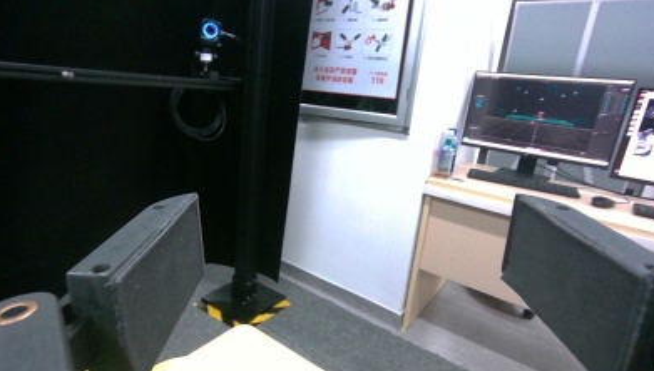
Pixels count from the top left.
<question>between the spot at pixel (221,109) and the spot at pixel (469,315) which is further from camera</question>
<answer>The spot at pixel (469,315)</answer>
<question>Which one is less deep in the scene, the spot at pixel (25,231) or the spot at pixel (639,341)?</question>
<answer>The spot at pixel (639,341)</answer>
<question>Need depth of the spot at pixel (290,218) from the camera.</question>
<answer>About 1.98 meters</answer>
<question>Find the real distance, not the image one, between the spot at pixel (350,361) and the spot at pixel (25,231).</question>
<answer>About 1.23 meters</answer>
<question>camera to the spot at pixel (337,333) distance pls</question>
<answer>About 1.63 meters</answer>
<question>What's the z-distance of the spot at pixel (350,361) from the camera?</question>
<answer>About 1.46 meters</answer>
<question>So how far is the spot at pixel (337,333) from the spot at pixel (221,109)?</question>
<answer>About 1.11 meters</answer>
